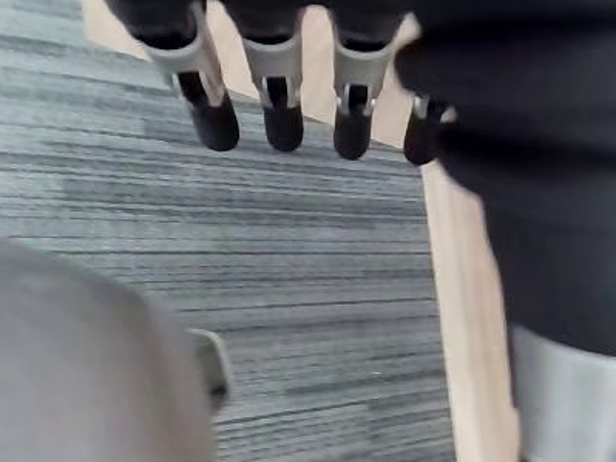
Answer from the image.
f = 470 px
camera-to-spot at pixel 454,436 distance	56 cm.
camera proximity the spot at pixel 196,380 vs the spot at pixel 220,376	The spot at pixel 196,380.
nearest to cam (the spot at pixel 372,159|the spot at pixel 258,371)	The spot at pixel 258,371.
the spot at pixel 33,458 depth from viewpoint	7 cm.
camera-to-spot at pixel 334,328 distance	54 cm.
estimated 3D distance, the spot at pixel 196,380 to the spot at pixel 334,328	46 cm.
